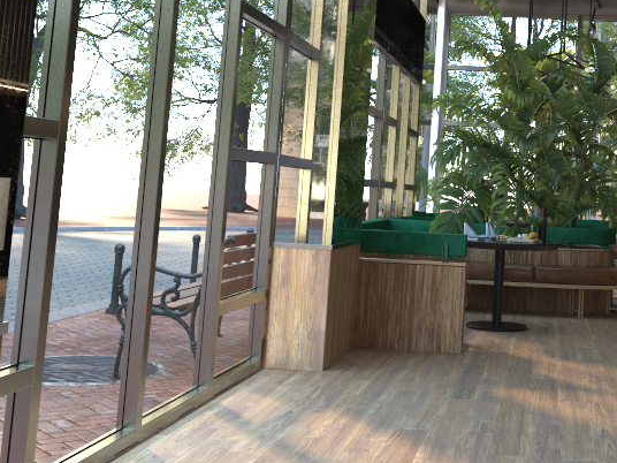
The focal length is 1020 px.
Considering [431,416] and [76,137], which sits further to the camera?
[431,416]

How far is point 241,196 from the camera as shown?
20.5ft

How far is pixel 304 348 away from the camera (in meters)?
6.73

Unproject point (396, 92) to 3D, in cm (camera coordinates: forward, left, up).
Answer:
(1056, -88, 141)

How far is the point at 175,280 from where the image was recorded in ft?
17.4

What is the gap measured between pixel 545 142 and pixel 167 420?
6.09m

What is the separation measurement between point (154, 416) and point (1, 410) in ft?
4.40

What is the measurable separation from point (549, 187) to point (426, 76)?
69.6 inches

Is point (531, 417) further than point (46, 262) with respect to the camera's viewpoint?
Yes

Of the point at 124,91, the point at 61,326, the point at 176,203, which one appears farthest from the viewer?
the point at 176,203

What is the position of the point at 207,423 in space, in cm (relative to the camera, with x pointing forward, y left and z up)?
(528, 45, -90)

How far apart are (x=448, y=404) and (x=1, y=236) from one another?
3462mm

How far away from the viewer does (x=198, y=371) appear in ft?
19.0

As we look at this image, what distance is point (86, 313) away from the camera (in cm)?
439

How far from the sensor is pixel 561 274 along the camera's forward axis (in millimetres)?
9662

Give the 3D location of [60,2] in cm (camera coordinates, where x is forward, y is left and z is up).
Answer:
(384, 89, 83)

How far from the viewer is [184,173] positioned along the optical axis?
5.29m

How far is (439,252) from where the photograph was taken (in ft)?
24.8

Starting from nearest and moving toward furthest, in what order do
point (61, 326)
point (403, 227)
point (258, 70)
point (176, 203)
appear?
1. point (61, 326)
2. point (176, 203)
3. point (258, 70)
4. point (403, 227)

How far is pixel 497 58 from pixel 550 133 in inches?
42.6

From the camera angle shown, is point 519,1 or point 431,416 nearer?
point 431,416

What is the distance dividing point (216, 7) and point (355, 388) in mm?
2317

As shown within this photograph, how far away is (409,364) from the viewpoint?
276 inches
